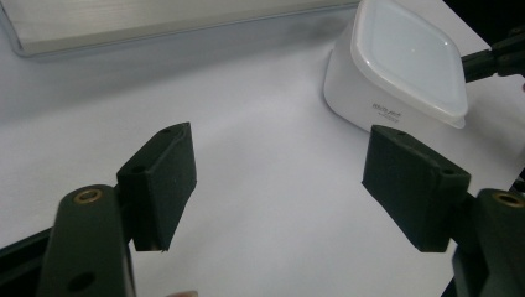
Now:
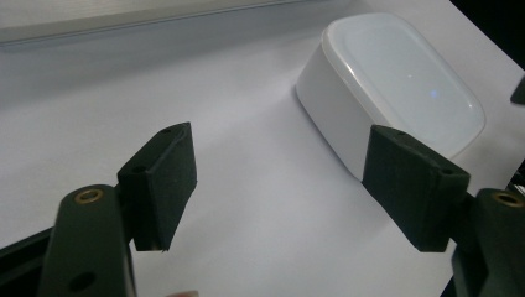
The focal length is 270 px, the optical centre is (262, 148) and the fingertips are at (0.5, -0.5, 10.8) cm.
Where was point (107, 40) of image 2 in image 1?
[130, 50]
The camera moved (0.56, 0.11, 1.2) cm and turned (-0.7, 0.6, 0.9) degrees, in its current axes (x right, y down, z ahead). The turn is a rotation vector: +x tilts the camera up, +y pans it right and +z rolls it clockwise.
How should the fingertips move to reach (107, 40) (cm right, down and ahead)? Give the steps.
In image 1: (130, 50)
Lens distortion: small, but the point shifts too little to triangulate reliably
Depth by eye ~ 19.7 cm
Right of the camera ~ -11.5 cm
Down from the camera ~ -8.0 cm
Offset = (right, down, depth) - fingertips = (-11.5, -8.0, 19.7) - (0.5, -0.5, 10.8) = (-12.0, -7.5, 8.9) cm
Between the fingers? no
